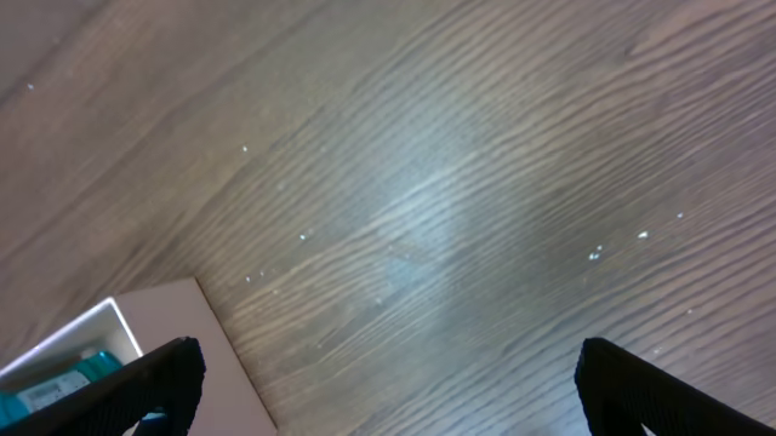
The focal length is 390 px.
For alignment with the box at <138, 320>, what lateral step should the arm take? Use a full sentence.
The left/right gap between the gripper fingers and the box at <138, 320> measures 8.2 in to the left.
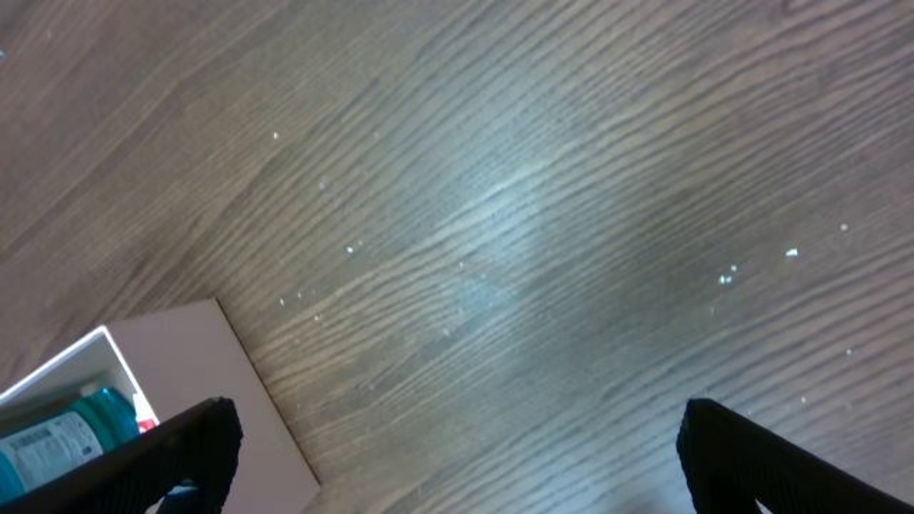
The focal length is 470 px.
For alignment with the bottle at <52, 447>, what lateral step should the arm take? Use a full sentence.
The left/right gap between the gripper fingers and the bottle at <52, 447> measures 12.3 in to the left.
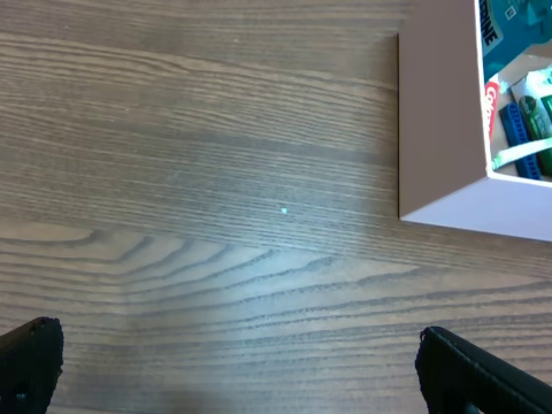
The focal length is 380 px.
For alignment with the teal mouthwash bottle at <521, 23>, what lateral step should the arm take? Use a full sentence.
The left/right gap between the gripper fingers and the teal mouthwash bottle at <521, 23> measures 6.7 in to the right.
